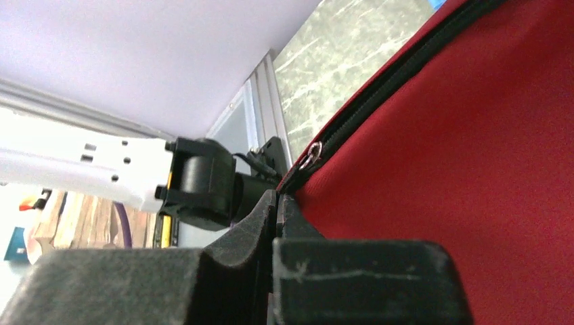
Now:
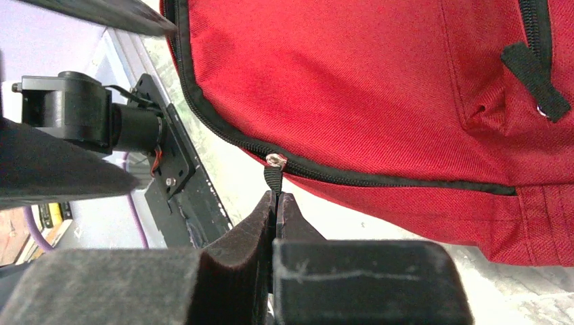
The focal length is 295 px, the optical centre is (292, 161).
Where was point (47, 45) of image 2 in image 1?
[198, 87]
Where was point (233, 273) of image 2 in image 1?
on the gripper
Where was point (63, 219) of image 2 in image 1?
[169, 245]
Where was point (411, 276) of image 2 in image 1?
on the gripper
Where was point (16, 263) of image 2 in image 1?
hidden
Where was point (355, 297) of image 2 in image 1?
on the gripper
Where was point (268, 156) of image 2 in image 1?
moved
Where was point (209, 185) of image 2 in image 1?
hidden
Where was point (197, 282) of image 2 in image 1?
on the gripper
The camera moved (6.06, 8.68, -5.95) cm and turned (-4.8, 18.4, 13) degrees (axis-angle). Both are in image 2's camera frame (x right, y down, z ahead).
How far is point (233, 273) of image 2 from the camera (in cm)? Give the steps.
Same point in image 1: it moves with the camera, so can't triangulate
Depth by eye ≈ 4.5 cm
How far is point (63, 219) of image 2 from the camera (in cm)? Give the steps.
Same point in image 1: (169, 245)
Lens distortion: small
With the camera's turn undone = (169, 245) rotated by (4.8, -18.4, -13) degrees = (68, 275)
Disparity in y = 275 − 219 = 56 px
Pixels from centre = 275 − 161 = 114 px
Depth = (focal length × move down − pixels from centre × move ahead) / disparity = (295 × 8.68 − 114 × (-5.95)) / 56 = (2560.6 − (-678.3)) / 56 = 3238.9 / 56 = 57.8 cm
